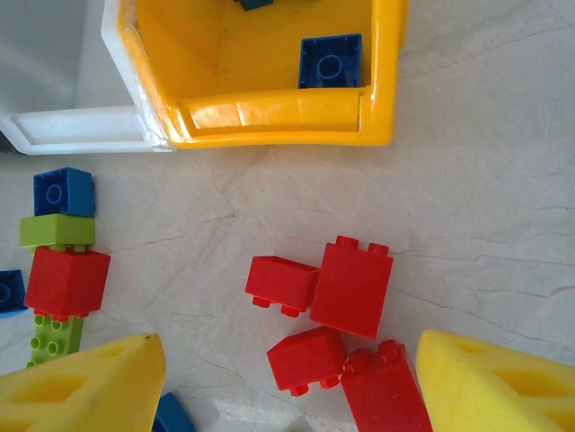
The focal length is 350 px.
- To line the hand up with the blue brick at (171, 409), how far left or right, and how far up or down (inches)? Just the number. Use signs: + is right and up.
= -2.7, -4.7
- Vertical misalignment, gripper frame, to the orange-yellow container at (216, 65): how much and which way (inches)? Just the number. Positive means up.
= 2.4
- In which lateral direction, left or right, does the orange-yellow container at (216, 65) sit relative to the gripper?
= left
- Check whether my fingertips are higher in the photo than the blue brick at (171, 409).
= yes
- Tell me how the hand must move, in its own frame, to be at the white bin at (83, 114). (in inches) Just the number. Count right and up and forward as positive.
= -4.7, 1.4, 5.6
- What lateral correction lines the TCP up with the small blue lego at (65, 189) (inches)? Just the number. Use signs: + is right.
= -5.9
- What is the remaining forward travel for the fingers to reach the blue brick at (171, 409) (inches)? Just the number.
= 2.7
